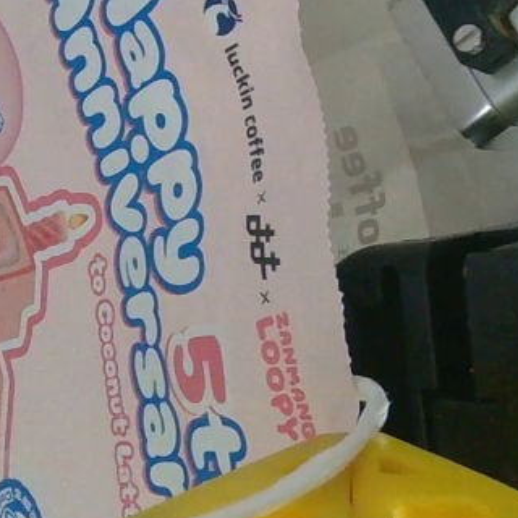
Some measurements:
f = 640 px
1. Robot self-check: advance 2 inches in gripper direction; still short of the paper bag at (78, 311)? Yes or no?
no
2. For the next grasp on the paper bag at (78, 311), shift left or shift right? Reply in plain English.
Hmm, left.
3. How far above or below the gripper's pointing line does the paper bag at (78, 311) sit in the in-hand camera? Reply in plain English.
Should be 0.2 inches up.
